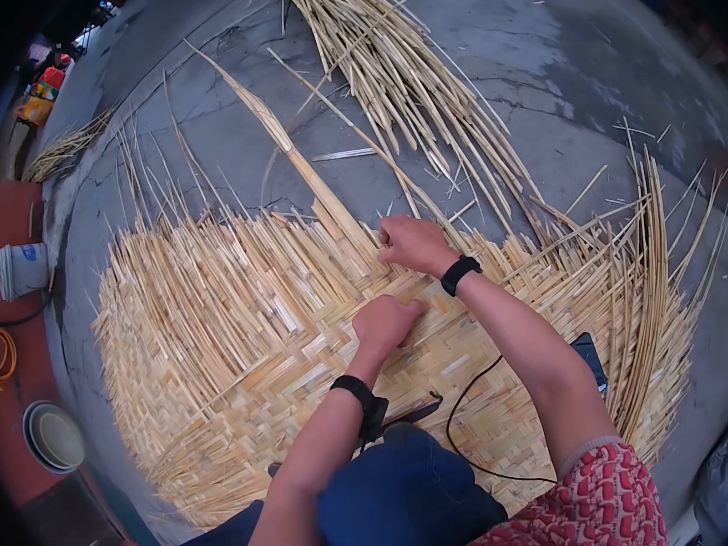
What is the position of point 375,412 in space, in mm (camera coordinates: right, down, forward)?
(14, 190, 348)

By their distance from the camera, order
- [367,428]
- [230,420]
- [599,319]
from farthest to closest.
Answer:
1. [230,420]
2. [599,319]
3. [367,428]

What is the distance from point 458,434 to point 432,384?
13.4cm

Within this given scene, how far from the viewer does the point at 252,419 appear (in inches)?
21.41

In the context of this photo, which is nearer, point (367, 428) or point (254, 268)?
point (367, 428)

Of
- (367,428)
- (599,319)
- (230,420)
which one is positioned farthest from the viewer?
(230,420)

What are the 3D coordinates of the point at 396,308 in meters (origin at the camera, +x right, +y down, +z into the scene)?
(0.050, 0.056, 0.429)

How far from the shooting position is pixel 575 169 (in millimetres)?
436

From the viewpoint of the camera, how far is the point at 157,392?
0.623 m

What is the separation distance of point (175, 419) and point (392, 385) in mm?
679

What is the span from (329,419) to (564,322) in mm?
453

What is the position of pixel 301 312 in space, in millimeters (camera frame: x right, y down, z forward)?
(-117, 73, 512)

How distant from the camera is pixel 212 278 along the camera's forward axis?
548 mm

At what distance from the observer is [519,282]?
0.437 m

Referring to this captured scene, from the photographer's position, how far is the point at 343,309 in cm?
50.0

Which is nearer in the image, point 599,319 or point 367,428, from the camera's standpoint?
point 367,428

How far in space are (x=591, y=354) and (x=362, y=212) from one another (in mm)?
545

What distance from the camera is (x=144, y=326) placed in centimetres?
62.3

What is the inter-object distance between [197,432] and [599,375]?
1009 mm

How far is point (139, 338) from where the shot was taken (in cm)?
62.5

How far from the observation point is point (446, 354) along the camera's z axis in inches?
18.78

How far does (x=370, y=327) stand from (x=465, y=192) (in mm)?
297
